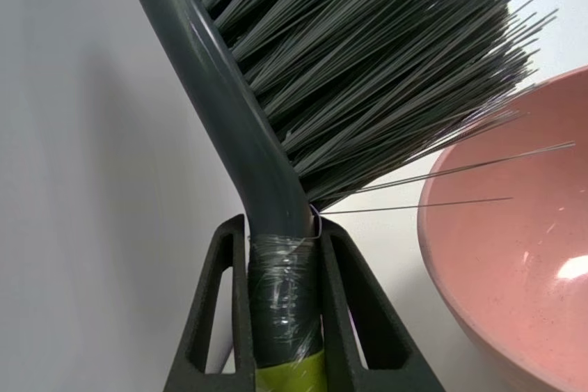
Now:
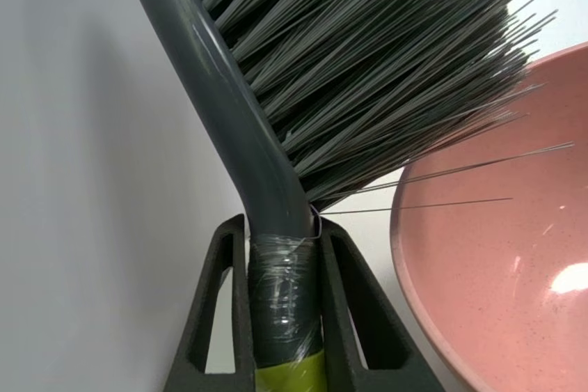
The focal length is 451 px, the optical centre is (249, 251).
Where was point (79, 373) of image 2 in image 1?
[146, 367]
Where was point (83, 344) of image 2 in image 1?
[148, 341]
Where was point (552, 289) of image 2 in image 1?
[558, 280]
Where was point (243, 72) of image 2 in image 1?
moved
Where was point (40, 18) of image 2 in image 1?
[115, 65]
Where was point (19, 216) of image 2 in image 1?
[100, 231]
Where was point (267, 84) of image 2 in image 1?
moved
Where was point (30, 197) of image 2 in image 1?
[108, 214]
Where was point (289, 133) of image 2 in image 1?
moved
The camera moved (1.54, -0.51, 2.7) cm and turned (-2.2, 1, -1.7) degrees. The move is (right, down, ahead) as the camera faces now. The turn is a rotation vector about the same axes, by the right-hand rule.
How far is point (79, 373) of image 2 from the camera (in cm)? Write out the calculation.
Match in image 1: (146, 367)
Lens distortion: small
Without the rotation = (146, 367) rotated by (2.2, -1, 1.7) degrees = (136, 346)
Parallax in x = 136 − 79 = 57 px
Pixels from centre = 136 − 249 = -113 px
Depth = (focal length × move right − pixels from centre × move ahead) ÷ parallax = (451 × 1.54 − (-113) × 2.7) ÷ 57 = (694.54 − (-305.1)) ÷ 57 = 999.64 ÷ 57 = 17.5 cm
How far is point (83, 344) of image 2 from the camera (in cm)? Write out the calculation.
Match in image 1: (148, 341)
Lens distortion: small
Without the rotation = (148, 341) rotated by (2.2, -1, 1.7) degrees = (138, 320)
Parallax in x = 138 − 83 = 55 px
Pixels from centre = 138 − 249 = -111 px
Depth = (focal length × move right − pixels from centre × move ahead) ÷ parallax = (451 × 1.54 − (-111) × 2.7) ÷ 55 = (694.54 − (-299.7)) ÷ 55 = 994.24 ÷ 55 = 18.1 cm
